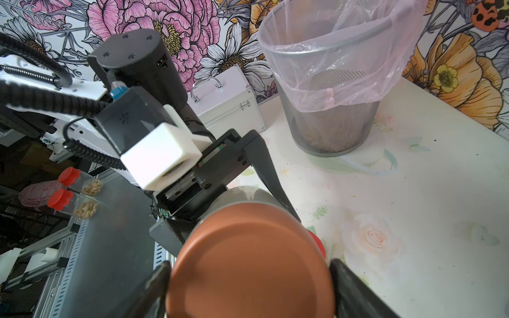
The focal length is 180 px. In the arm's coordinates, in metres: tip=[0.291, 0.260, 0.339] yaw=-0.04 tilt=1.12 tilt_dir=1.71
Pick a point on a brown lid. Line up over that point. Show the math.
Brown lid: pixel (250, 268)
Where the gripper would land: (251, 267)
Offset right in the image ≈ 0.007 m
Offset up in the image ≈ -0.003 m
Image right, in the arm's axes = (cos(yaw), sin(yaw)) = (cos(-0.04), sin(-0.04)) = (0.999, -0.040)
Image up, in the arm's axes = (-sin(yaw), cos(yaw)) = (0.040, 0.999)
Move = offset right × image right + offset up × image up = 0.007 × (0.999, -0.040) + (-0.003) × (0.040, 0.999) = (0.007, -0.003) m
Target = tip + move = (0.291, 0.260) + (0.007, -0.003) = (0.298, 0.257) m
Distance to move = √(0.007² + (-0.003)²) = 0.008 m
Lined up before moving (within 0.02 m)? 0.008 < 0.02, so yes
